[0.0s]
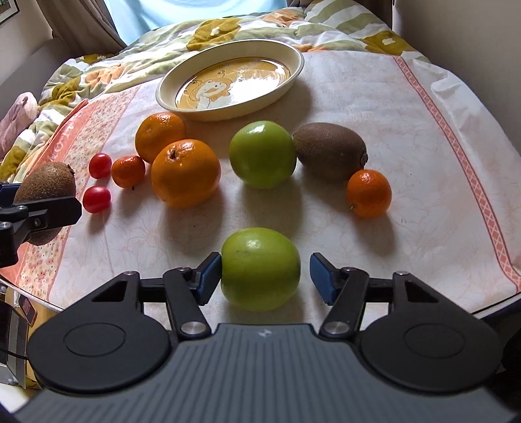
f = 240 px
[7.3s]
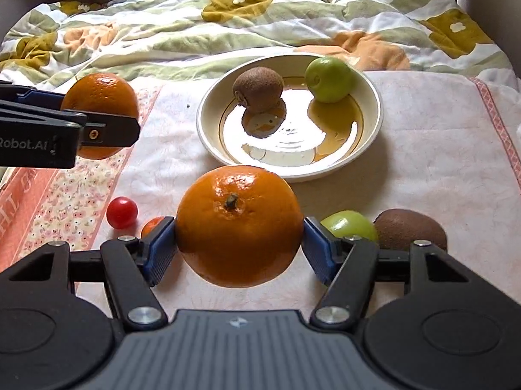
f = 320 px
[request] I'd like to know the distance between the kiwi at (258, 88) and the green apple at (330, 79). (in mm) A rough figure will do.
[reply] ~81mm
